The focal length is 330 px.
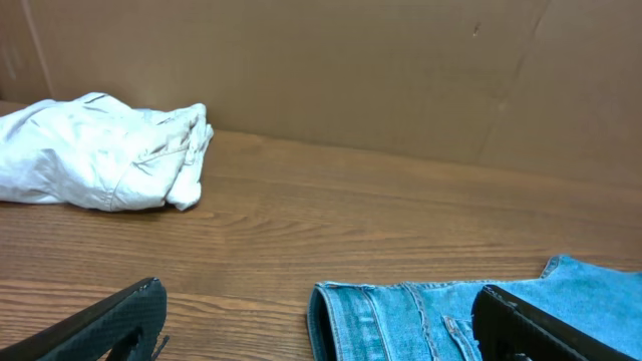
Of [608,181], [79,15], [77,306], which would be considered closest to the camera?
[77,306]

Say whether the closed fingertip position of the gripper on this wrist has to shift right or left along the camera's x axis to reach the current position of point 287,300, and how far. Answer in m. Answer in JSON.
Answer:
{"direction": "left", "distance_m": 0.032}

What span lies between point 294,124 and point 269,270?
1.130ft

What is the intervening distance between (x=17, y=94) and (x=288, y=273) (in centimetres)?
61.2

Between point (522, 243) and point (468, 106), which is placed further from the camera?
point (468, 106)

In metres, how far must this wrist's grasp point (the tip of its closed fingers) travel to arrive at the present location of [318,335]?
0.20

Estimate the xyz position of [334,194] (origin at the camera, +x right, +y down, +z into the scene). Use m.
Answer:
(0.017, 0.018, 0.480)

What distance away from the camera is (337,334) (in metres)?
0.23

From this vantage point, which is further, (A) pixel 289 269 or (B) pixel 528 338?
(A) pixel 289 269

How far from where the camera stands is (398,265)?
369 millimetres

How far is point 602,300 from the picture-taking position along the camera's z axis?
355 mm

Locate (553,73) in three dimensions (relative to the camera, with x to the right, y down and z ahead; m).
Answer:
(0.410, -0.193, 0.574)

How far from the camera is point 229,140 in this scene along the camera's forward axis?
0.58m

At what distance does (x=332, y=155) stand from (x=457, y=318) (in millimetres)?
367

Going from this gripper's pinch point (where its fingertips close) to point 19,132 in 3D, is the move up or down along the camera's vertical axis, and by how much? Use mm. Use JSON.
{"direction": "up", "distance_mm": 89}

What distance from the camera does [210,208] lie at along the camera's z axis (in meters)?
0.40

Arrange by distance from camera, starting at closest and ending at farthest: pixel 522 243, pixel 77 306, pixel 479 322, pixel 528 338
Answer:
pixel 528 338 < pixel 479 322 < pixel 77 306 < pixel 522 243

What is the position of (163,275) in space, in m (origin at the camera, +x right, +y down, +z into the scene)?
(-0.150, 0.088, 0.303)

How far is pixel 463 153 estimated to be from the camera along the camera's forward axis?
0.65 meters

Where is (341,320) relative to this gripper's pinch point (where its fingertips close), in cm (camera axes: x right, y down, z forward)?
(1.5, 6.8, 14.2)

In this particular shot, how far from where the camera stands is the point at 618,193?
66.5 centimetres

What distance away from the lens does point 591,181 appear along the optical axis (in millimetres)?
695

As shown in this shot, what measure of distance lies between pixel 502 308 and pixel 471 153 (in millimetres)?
631

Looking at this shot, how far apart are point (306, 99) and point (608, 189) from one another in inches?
25.69

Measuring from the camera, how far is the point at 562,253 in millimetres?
441

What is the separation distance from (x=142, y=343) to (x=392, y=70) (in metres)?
0.56

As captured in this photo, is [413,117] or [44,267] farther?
[413,117]
